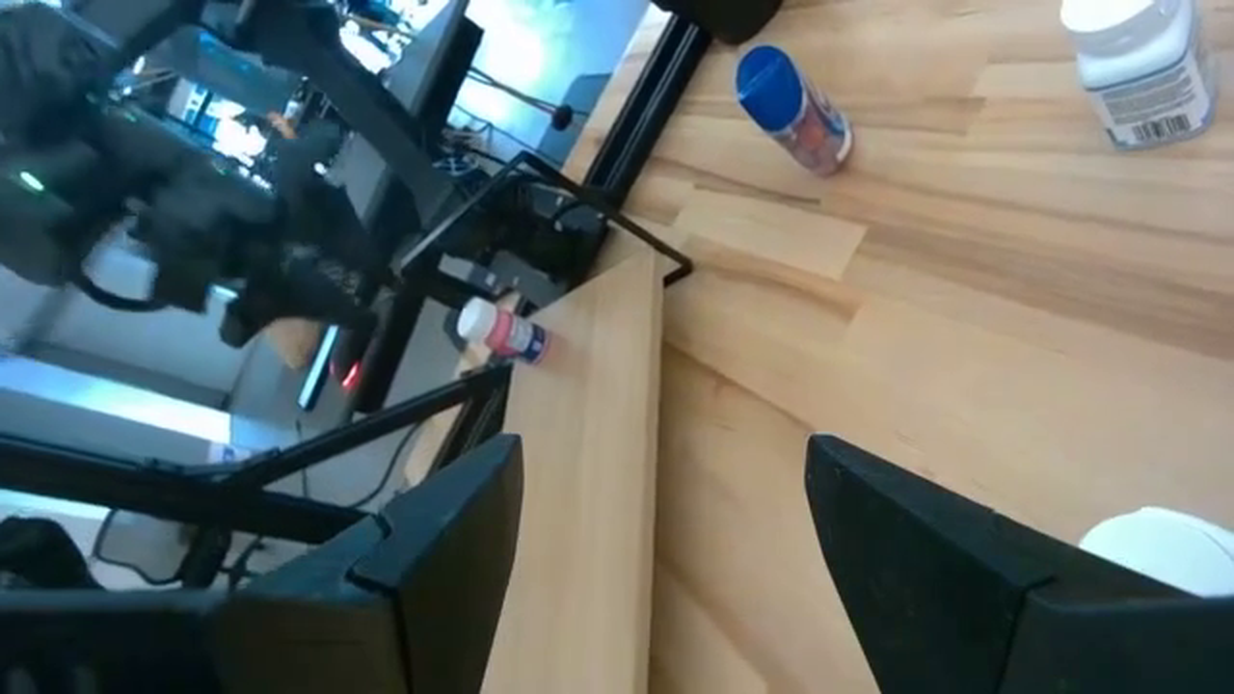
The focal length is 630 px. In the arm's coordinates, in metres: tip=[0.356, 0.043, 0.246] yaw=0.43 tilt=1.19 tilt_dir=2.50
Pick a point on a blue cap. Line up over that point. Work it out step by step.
Blue cap: pixel (768, 80)
Going straight down, the gripper lands at: (1135, 635)
Gap right in the image ~ -0.046 m
Gap up in the image ~ 0.328 m
Image right, in the arm's axes = (cos(yaw), sin(yaw)) = (cos(0.43), sin(0.43)) = (0.909, 0.417)
Image up, in the arm's axes = (-sin(yaw), cos(yaw)) = (-0.417, 0.909)
Move = gap right * image right + gap up * image up = -0.046 * (0.909, 0.417) + 0.328 * (-0.417, 0.909) = (-0.179, 0.279) m
New position = tip + move = (0.356, 0.043) + (-0.179, 0.279) = (0.177, 0.322) m
Length of the move = sqrt((-0.179)**2 + 0.279**2) = 0.331 m
Already lined up (within 0.02 m)? 0.331 >= 0.02, so no
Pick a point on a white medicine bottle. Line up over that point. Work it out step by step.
White medicine bottle: pixel (1146, 66)
Going straight down, the gripper lands at: (1135, 635)
Gap right in the image ~ 0.101 m
Gap up in the image ~ 0.207 m
Image right, in the arm's axes = (cos(yaw), sin(yaw)) = (cos(0.43), sin(0.43)) = (0.909, 0.417)
Image up, in the arm's axes = (-sin(yaw), cos(yaw)) = (-0.417, 0.909)
Move = gap right * image right + gap up * image up = 0.101 * (0.909, 0.417) + 0.207 * (-0.417, 0.909) = (0.005, 0.230) m
New position = tip + move = (0.356, 0.043) + (0.005, 0.230) = (0.361, 0.273) m
Length of the move = sqrt(0.005**2 + 0.230**2) = 0.230 m
Already lined up (within 0.02 m)? 0.230 >= 0.02, so no
